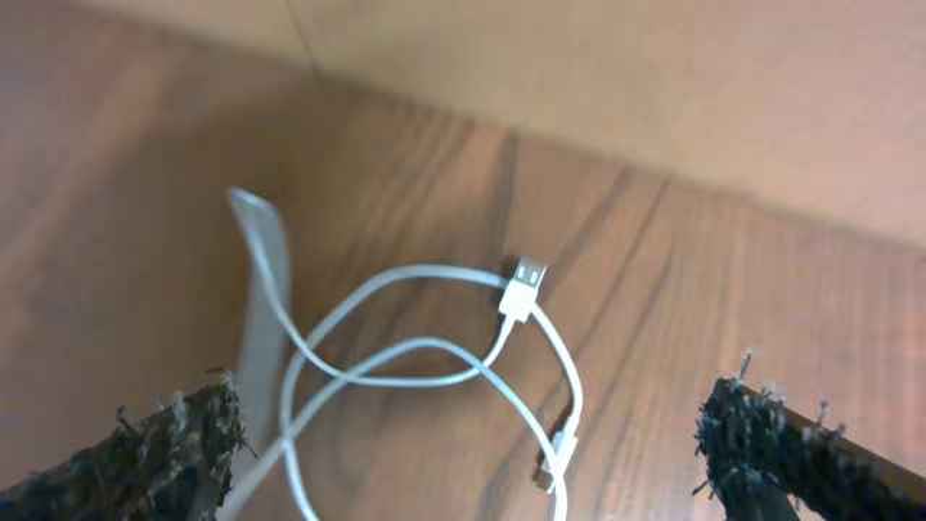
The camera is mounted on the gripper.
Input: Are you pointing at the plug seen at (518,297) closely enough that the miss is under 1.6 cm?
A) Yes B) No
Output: B
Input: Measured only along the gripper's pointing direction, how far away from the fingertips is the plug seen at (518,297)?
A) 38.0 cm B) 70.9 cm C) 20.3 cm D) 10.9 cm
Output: D
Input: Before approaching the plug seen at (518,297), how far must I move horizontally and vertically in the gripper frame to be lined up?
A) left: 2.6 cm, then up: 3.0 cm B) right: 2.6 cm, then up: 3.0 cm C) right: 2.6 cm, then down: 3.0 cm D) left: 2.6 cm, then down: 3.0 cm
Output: C
